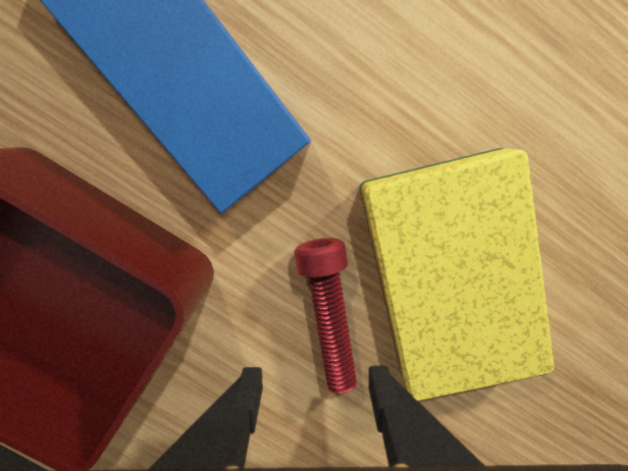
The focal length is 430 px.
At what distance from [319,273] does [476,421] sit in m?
0.133

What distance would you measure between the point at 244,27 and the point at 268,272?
0.383 ft

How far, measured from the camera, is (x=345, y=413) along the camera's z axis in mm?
241

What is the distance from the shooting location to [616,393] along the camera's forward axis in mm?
237

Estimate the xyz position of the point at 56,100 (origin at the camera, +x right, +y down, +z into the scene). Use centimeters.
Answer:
(-12.2, -6.4, 20.2)

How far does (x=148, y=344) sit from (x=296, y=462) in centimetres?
10.9

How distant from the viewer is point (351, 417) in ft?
0.793

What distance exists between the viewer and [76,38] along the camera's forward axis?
0.161 m

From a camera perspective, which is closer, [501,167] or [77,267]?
[501,167]

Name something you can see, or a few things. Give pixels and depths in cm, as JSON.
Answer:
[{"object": "block", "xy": [188, 88], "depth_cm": 16.5}, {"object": "bolt", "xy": [329, 308], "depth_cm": 20.6}, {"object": "sponge", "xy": [461, 272], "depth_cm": 19.5}, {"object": "bin", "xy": [81, 309], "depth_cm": 22.4}]

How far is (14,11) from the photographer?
193 mm

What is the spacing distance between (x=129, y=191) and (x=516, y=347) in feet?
0.665

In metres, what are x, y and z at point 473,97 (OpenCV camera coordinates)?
(0.075, -0.065, 0.201)

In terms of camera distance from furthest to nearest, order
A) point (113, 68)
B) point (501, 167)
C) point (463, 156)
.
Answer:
point (463, 156), point (501, 167), point (113, 68)

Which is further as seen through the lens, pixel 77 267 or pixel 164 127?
pixel 77 267

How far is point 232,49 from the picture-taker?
0.161 meters

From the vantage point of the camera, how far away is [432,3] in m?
0.192

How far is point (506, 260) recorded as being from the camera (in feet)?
0.636
